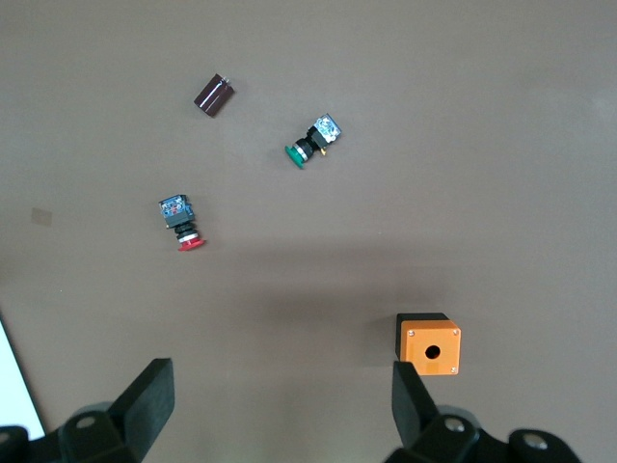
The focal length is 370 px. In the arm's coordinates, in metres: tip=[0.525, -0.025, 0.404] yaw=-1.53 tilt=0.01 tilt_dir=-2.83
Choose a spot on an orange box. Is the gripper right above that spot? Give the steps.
Orange box: pixel (427, 337)
Spot straight below the gripper: (300, 239)
Gap right in the image: about 0.180 m
Gap up in the image: about -0.135 m
Image right, in the arm's axes = (cos(yaw), sin(yaw)) = (cos(-1.53), sin(-1.53)) = (0.041, -0.999)
Image up, in the arm's axes = (-sin(yaw), cos(yaw)) = (0.999, 0.041)
Move = gap right * image right + gap up * image up = 0.180 * (0.041, -0.999) + (-0.135) * (0.999, 0.041) = (-0.127, -0.185) m
New position = tip + move = (0.525, -0.025) + (-0.127, -0.185) = (0.398, -0.210) m
Distance to move = sqrt((-0.127)^2 + (-0.185)^2) = 0.224 m
Lined up (within 0.02 m)? 0.224 >= 0.02, so no
